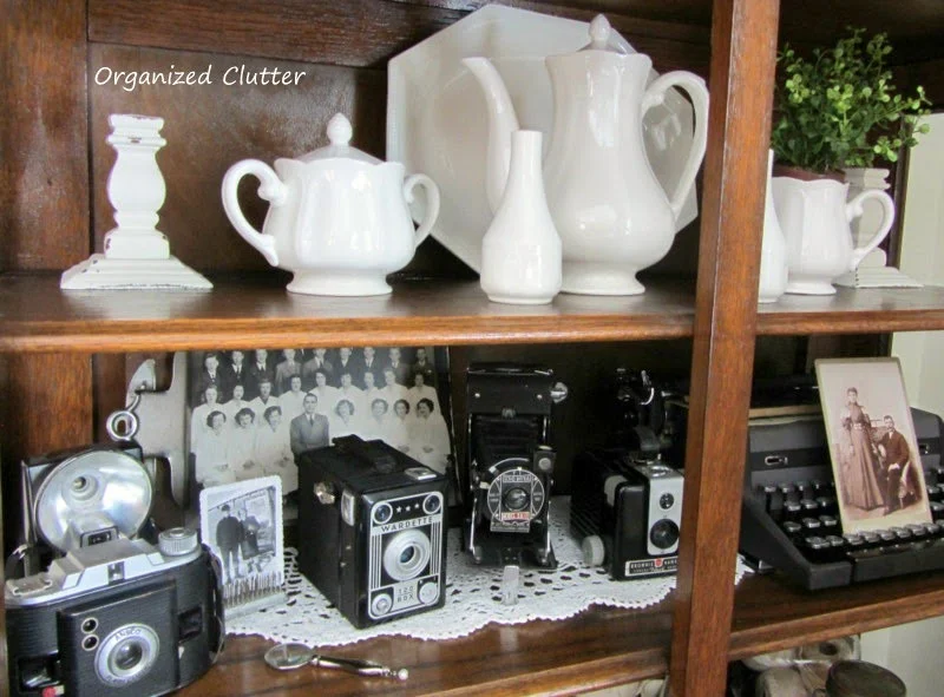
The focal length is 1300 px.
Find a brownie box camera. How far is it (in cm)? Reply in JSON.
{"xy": [372, 530], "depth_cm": 95.7}
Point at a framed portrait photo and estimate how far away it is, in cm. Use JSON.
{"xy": [312, 408], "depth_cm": 109.3}
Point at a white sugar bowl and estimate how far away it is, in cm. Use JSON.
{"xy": [334, 215], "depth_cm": 91.0}
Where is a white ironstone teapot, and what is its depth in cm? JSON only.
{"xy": [600, 162], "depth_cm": 97.5}
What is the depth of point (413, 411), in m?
1.130
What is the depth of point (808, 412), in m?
1.139
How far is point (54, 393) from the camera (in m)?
0.997
